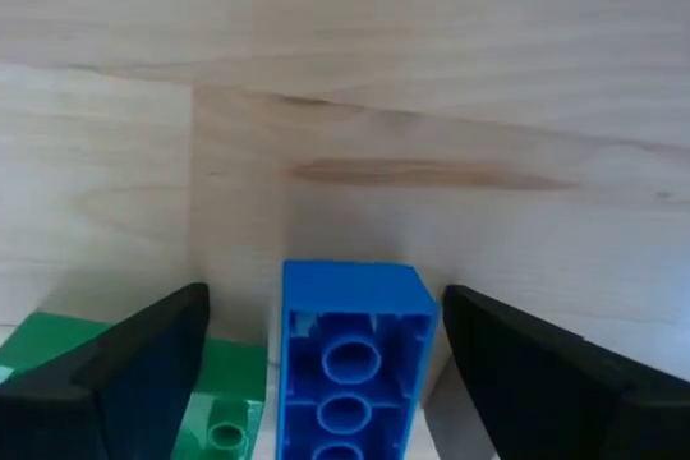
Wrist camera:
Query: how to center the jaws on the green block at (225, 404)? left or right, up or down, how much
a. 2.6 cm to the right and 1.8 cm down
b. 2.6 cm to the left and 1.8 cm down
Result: b
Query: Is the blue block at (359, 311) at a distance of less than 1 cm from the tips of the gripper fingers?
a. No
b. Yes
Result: a
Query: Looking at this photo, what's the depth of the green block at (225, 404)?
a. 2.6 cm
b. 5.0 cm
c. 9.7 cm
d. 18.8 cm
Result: c
